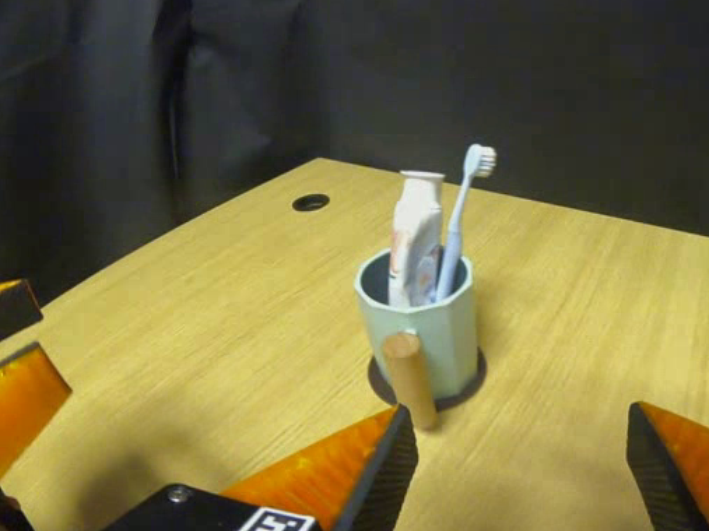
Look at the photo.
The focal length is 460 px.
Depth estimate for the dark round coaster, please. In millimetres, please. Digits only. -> 303
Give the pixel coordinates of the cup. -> [417, 327]
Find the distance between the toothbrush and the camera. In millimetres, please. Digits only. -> 292
